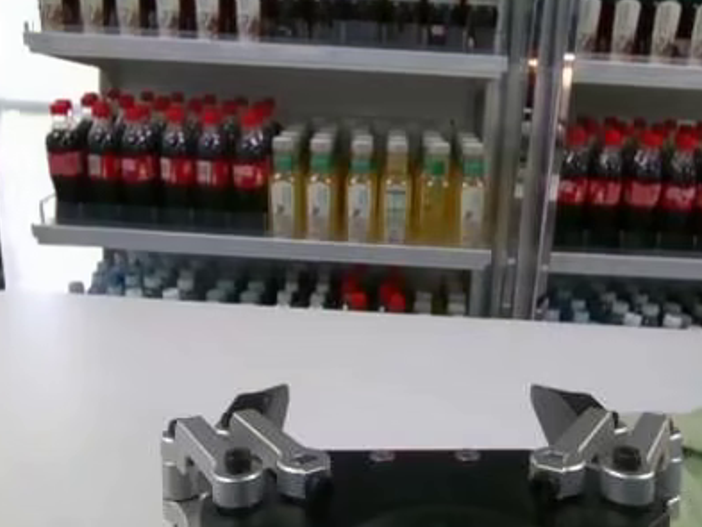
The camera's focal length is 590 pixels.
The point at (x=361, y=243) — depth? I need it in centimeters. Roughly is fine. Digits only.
115

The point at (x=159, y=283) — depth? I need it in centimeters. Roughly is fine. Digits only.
127

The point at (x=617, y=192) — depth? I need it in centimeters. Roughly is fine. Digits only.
110

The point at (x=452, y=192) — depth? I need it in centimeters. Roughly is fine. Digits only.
114

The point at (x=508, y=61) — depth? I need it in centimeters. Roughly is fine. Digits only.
105

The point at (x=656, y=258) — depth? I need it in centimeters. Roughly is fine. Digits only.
110

